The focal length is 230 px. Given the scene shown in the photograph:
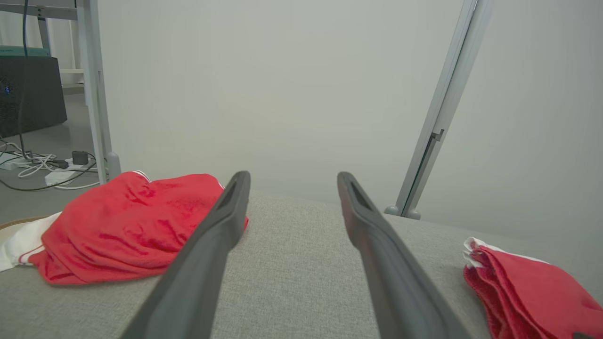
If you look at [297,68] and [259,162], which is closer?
[297,68]

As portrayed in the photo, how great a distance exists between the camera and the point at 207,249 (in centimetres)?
6.8

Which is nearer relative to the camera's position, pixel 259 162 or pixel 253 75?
pixel 253 75

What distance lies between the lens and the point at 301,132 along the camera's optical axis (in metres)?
0.678

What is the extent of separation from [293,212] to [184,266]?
33.5 centimetres

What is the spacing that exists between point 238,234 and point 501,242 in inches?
19.88

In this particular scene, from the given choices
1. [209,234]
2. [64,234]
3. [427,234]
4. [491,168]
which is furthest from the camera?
[491,168]

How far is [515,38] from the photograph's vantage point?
0.531 meters

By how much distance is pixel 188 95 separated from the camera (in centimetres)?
67.6

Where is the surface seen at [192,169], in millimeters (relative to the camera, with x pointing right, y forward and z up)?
(-359, 762, -16)

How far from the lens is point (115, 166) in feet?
2.629

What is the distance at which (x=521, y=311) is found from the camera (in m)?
0.200

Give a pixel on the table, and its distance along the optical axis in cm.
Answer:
(292, 283), 25.6 cm

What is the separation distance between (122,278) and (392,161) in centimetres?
64.7

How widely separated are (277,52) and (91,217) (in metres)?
0.530

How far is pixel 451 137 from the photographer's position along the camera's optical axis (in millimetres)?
634

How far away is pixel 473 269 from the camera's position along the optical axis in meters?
0.270

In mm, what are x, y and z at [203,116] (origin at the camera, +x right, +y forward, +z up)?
(-295, 695, 145)
